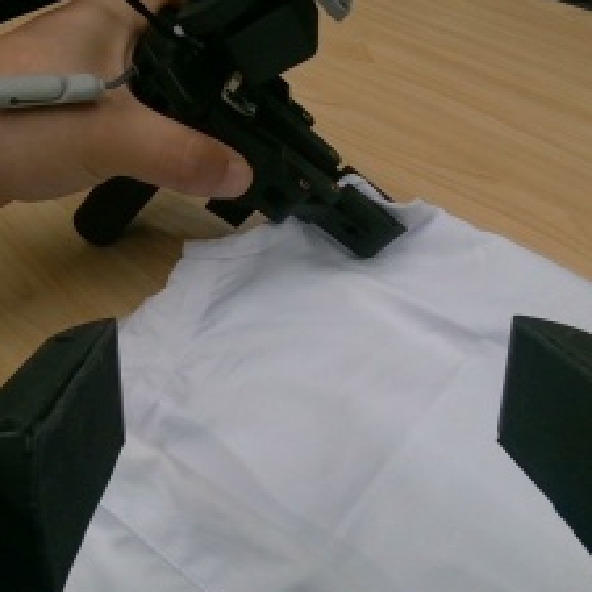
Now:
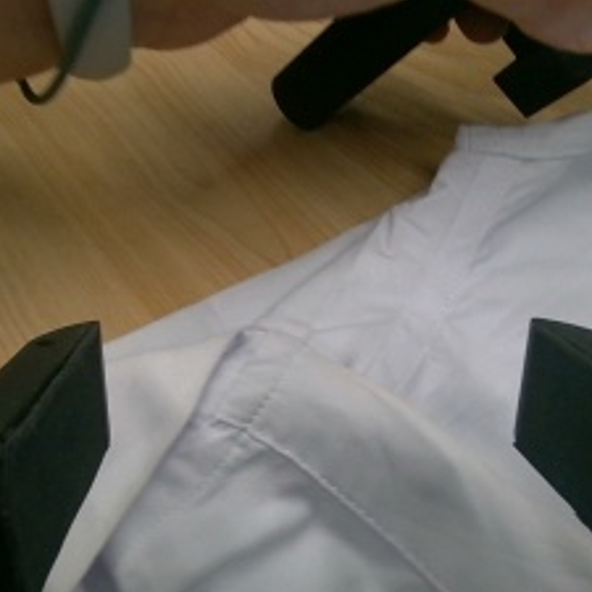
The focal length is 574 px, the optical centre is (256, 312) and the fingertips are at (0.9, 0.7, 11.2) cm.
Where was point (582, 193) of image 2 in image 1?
[283, 273]
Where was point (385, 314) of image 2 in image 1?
[137, 373]
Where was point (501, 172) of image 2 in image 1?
[209, 269]
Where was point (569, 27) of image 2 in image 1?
[205, 189]
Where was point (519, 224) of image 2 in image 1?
[234, 300]
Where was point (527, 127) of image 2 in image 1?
[224, 238]
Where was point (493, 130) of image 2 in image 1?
[202, 242]
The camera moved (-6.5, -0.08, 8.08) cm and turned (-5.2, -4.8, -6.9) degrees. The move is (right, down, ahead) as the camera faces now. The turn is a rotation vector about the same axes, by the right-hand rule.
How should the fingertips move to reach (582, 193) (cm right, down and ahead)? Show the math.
In image 1: (283, 273)
Lens distortion: small
Without the rotation = (283, 273) rotated by (5.2, 4.8, 6.9) degrees = (340, 226)
Disparity in x = 340 - 582 = -242 px
Pixels from centre = 340 - 256 = 84 px
Depth = (focal length * move right - pixels from centre * move ahead) / disparity = (574 * (-6.5) - 84 * 8.08) / (-242) = (-3731 - 678.72) / (-242) = -4409.72 / (-242) = 18.2 cm
Right of the camera = (x - centre x) * depth / focal length = (582 - 256) * 18.2 / 574 = 10.3 cm
Down from the camera = (y - centre y) * depth / focal length = (193 - 312) * 18.2 / 574 = -3.8 cm
Offset = (right, down, depth) - fingertips = (10.3, -3.8, 18.2) - (0.9, 0.7, 11.2) = (9.4, -4.5, 7.0) cm
Between the fingers? no
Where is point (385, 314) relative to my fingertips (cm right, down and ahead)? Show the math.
In image 1: (137, 373)
Lens distortion: small
Without the rotation = (137, 373) rotated by (5.2, 4.8, 6.9) degrees = (184, 309)
Disparity in x = 184 - 385 = -201 px
Pixels from centre = 184 - 256 = -72 px
Depth = (focal length * move right - pixels from centre * move ahead) / disparity = (574 * (-6.5) - (-72) * 8.08) / (-201) = (-3731 - (-581.76)) / (-201) = -3149.24 / (-201) = 15.7 cm
Right of the camera = (x - centre x) * depth / focal length = (385 - 256) * 15.7 / 574 = 3.5 cm
Down from the camera = (y - centre y) * depth / focal length = (314 - 312) * 15.7 / 574 = 0.1 cm
Offset = (right, down, depth) - fingertips = (3.5, 0.1, 15.7) - (0.9, 0.7, 11.2) = (2.6, -0.6, 4.5) cm
Between the fingers? no
